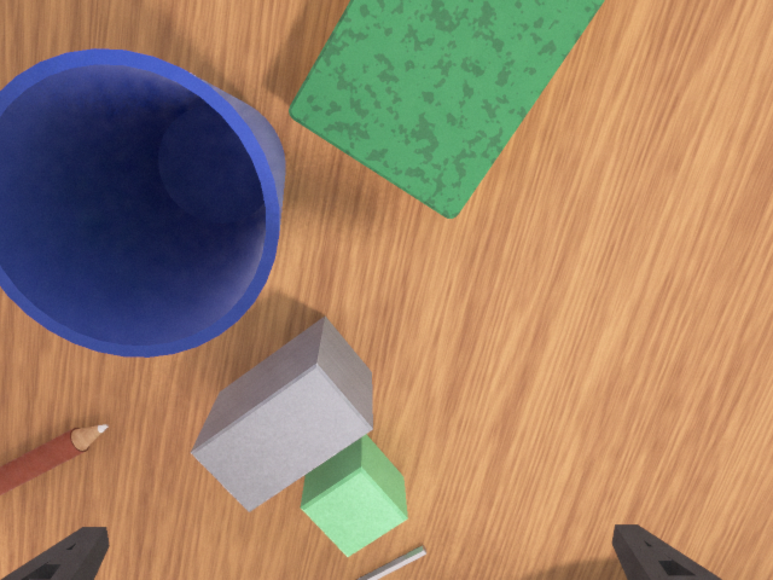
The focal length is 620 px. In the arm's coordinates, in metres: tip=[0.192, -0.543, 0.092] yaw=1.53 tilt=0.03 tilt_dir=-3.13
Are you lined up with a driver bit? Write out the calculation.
Driver bit: at (395, 563)
Where the gripper would land: (364, 312)
Error right in the picture ≈ 0.014 m
Error up in the picture ≈ -0.118 m
Picture right, in the arm's axes = (cos(yaw), sin(yaw)) = (cos(1.53), sin(1.53)) = (0.041, 0.999)
Picture up, in the arm's axes = (-sin(yaw), cos(yaw)) = (-0.999, 0.041)
Move = error right * picture right + error up * picture up = 0.014 * (0.041, 0.999) + (-0.118) * (-0.999, 0.041) = (0.118, 0.009) m
Goal = tip + move = (0.192, -0.543) + (0.118, 0.009) = (0.310, -0.534) m
Distance to move = sqrt(0.118^2 + 0.009^2) = 0.118 m
Lined up (within 0.02 m)? 0.118 >= 0.02, so no
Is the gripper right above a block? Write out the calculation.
Block: at (286, 416)
Where the gripper would land: (364, 312)
Error right in the picture ≈ -0.025 m
Error up in the picture ≈ -0.019 m
Picture right, in the arm's axes = (cos(yaw), sin(yaw)) = (cos(1.53), sin(1.53)) = (0.041, 0.999)
Picture up, in the arm's axes = (-sin(yaw), cos(yaw)) = (-0.999, 0.041)
Move = error right * picture right + error up * picture up = -0.025 * (0.041, 0.999) + (-0.019) * (-0.999, 0.041) = (0.018, -0.026) m
Goal = tip + move = (0.192, -0.543) + (0.018, -0.026) = (0.210, -0.569) m
Distance to move = sqrt(0.018^2 + (-0.026)^2) = 0.032 m
Lined up (within 0.02 m)? 0.032 >= 0.02, so no
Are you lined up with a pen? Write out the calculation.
Pen: at (0, 480)
Where the gripper would land: (364, 312)
Error right in the picture ≈ -0.146 m
Error up in the picture ≈ -0.068 m
Picture right, in the arm's axes = (cos(yaw), sin(yaw)) = (cos(1.53), sin(1.53)) = (0.041, 0.999)
Picture up, in the arm's axes = (-sin(yaw), cos(yaw)) = (-0.999, 0.041)
Move = error right * picture right + error up * picture up = -0.146 * (0.041, 0.999) + (-0.068) * (-0.999, 0.041) = (0.062, -0.149) m
Goal = tip + move = (0.192, -0.543) + (0.062, -0.149) = (0.254, -0.692) m
Distance to move = sqrt(0.062^2 + (-0.149)^2) = 0.161 m
Lined up (within 0.02 m)? 0.161 >= 0.02, so no
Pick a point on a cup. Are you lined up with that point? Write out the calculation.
Cup: at (125, 201)
Where the gripper would land: (364, 312)
Error right in the picture ≈ -0.075 m
Error up in the picture ≈ 0.049 m
Picture right, in the arm's axes = (cos(yaw), sin(yaw)) = (cos(1.53), sin(1.53)) = (0.041, 0.999)
Picture up, in the arm's axes = (-sin(yaw), cos(yaw)) = (-0.999, 0.041)
Move = error right * picture right + error up * picture up = -0.075 * (0.041, 0.999) + 0.049 * (-0.999, 0.041) = (-0.052, -0.073) m
Goal = tip + move = (0.192, -0.543) + (-0.052, -0.073) = (0.140, -0.616) m
Distance to move = sqrt((-0.052)^2 + (-0.073)^2) = 0.090 m
Lined up (within 0.02 m)? 0.090 >= 0.02, so no
